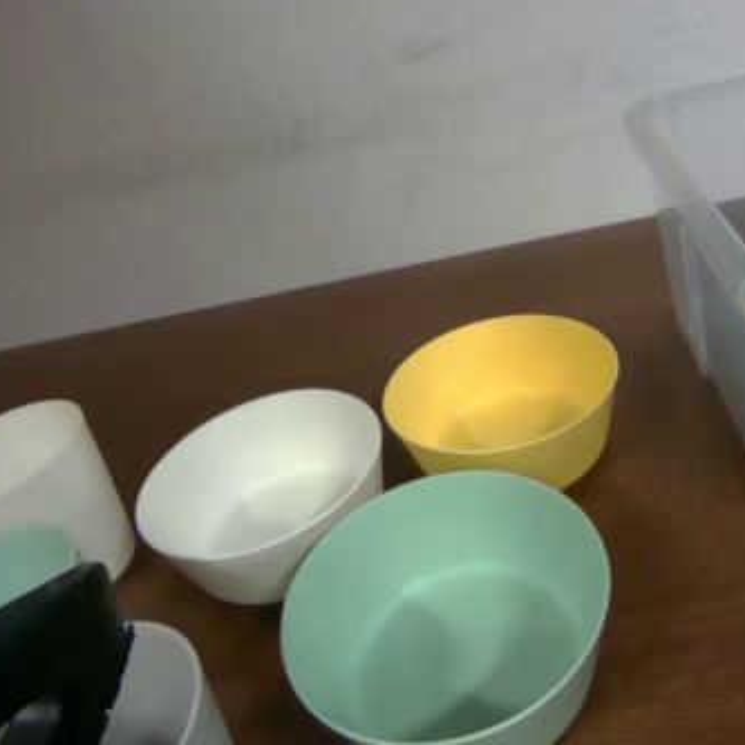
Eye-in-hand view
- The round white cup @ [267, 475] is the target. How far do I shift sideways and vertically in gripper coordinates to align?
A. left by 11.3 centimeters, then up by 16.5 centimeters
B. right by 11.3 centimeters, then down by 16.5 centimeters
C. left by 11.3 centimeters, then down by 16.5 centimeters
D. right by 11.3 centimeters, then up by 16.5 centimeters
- C.
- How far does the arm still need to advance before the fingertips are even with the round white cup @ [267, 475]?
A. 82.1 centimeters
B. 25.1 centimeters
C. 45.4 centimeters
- B.
